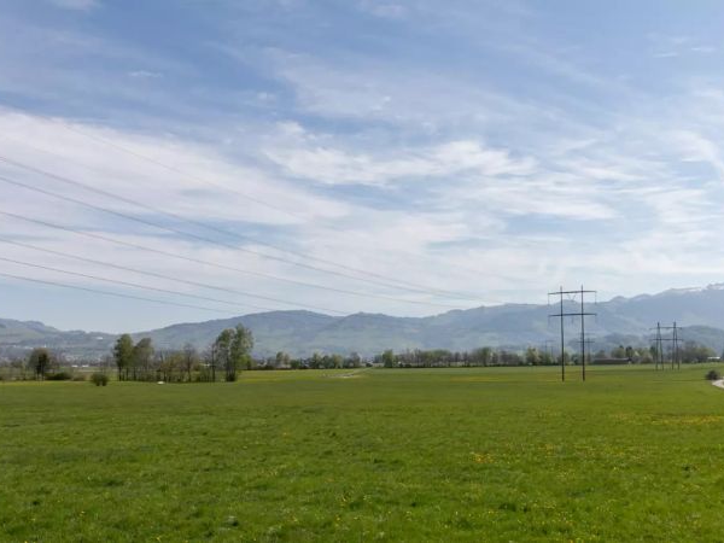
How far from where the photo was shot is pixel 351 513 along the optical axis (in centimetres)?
2462

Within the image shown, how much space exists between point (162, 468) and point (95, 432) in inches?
749

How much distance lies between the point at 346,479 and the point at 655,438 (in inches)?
874

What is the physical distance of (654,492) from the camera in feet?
85.9

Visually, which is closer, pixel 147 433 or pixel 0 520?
pixel 0 520

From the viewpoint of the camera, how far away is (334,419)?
197ft

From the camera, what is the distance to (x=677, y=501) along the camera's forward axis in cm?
2484

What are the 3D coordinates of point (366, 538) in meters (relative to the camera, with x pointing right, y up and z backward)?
(0.15, -8.28, -21.64)

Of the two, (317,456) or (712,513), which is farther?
(317,456)

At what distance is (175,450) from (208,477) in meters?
9.71

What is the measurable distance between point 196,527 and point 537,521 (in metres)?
11.3

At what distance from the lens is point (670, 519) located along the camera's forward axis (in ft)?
74.4

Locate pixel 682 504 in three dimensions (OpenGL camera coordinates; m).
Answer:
(11.51, -8.40, -24.28)

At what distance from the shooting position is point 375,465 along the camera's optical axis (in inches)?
1360

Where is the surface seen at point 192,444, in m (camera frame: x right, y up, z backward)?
(-10.30, -10.61, -43.55)

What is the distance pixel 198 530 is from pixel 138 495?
20.7 ft

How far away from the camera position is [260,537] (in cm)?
2212

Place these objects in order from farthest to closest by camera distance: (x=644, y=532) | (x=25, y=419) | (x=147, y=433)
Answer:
(x=25, y=419)
(x=147, y=433)
(x=644, y=532)

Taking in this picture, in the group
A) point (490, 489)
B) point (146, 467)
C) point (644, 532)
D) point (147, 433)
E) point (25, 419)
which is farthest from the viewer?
point (25, 419)

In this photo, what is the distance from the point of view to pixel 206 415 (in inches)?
2609

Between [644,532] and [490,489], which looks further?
[490,489]

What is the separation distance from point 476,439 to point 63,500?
24.4 m

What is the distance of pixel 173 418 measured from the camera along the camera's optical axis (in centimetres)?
6352
